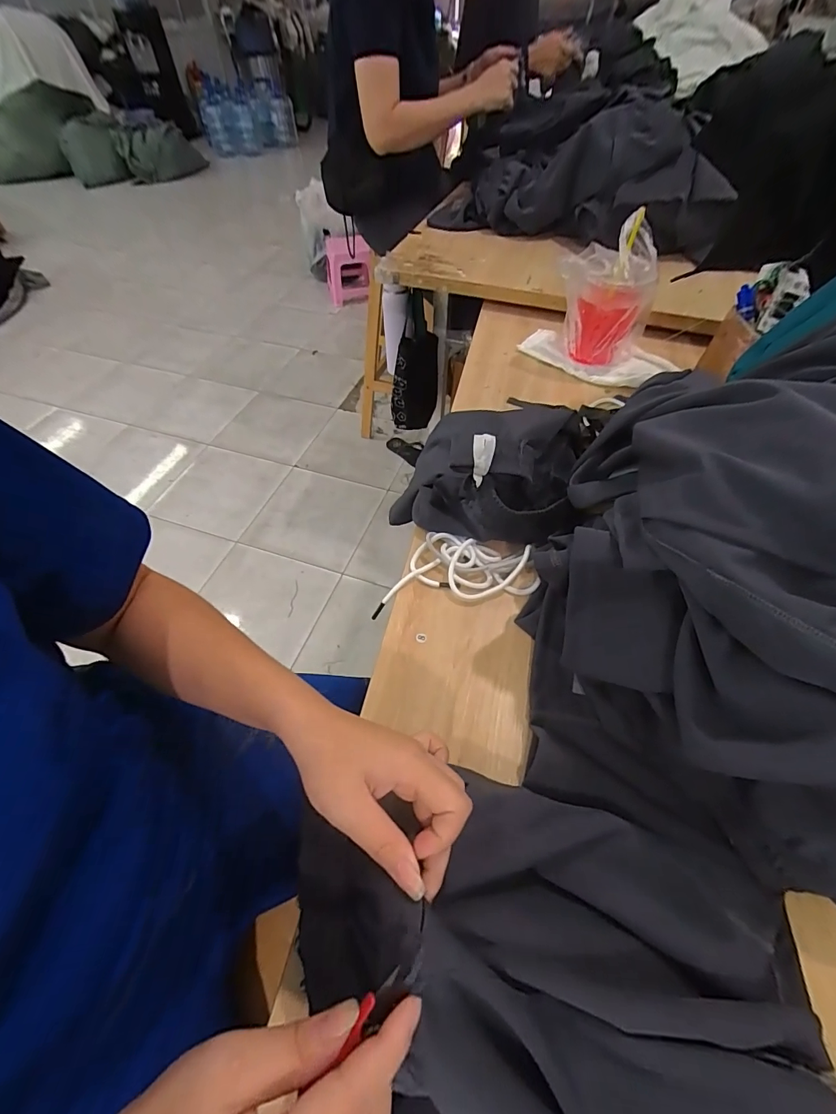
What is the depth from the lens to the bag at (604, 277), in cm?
69.2
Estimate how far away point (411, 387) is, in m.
1.162
